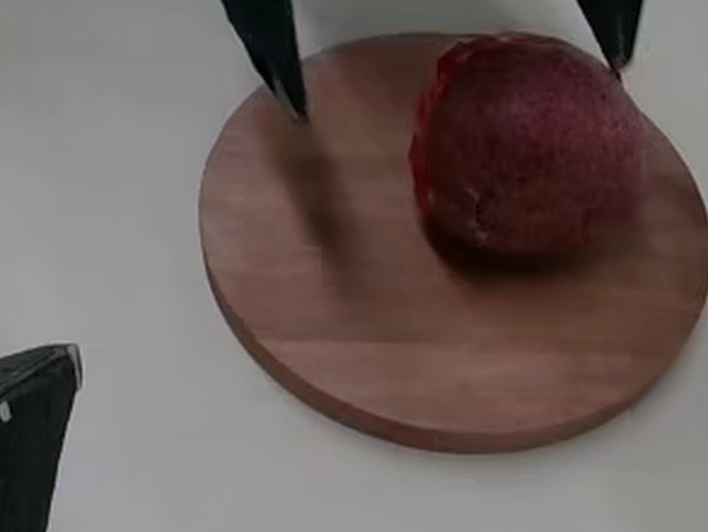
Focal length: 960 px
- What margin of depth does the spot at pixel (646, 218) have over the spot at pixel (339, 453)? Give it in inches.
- roughly 1.4 inches
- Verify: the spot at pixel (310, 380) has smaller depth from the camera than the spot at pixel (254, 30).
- no
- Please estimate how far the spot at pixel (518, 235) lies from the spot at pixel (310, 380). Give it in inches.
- roughly 2.4 inches
